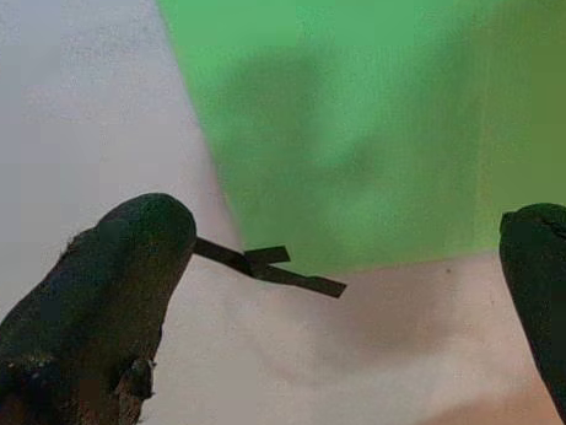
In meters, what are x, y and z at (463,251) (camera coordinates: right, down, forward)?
(0.124, 0.026, 0.344)

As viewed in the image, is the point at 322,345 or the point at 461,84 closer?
the point at 461,84

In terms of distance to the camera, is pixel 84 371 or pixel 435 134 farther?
pixel 435 134

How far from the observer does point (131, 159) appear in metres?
0.297

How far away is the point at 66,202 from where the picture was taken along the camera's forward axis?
0.316 metres

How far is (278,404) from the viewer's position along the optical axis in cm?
46.6

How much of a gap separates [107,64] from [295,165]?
0.116m

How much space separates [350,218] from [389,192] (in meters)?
0.031

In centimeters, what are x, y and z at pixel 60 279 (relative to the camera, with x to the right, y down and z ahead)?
(-3.1, 0.9, 7.1)

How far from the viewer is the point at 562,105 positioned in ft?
0.875

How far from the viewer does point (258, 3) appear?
9.32 inches

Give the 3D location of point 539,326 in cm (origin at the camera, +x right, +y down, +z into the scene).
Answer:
(4.3, 1.9, 8.3)

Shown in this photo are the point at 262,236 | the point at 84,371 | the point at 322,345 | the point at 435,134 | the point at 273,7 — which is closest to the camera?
the point at 84,371

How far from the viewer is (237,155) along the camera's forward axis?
29.3 centimetres

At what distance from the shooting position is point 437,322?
0.396 metres

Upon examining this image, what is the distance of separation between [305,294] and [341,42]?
192mm

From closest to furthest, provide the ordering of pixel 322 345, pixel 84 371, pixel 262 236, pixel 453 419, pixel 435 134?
pixel 84 371
pixel 435 134
pixel 262 236
pixel 322 345
pixel 453 419

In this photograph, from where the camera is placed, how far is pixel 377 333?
1.322 ft

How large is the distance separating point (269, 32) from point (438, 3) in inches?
3.28

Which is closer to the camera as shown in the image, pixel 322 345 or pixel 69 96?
pixel 69 96

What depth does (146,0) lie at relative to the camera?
0.238 meters

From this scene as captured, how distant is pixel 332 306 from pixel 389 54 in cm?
20.1

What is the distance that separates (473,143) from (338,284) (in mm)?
141
